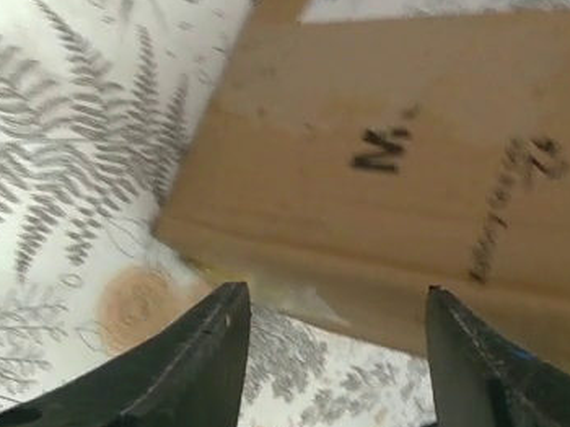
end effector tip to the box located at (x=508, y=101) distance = 9 centimetres
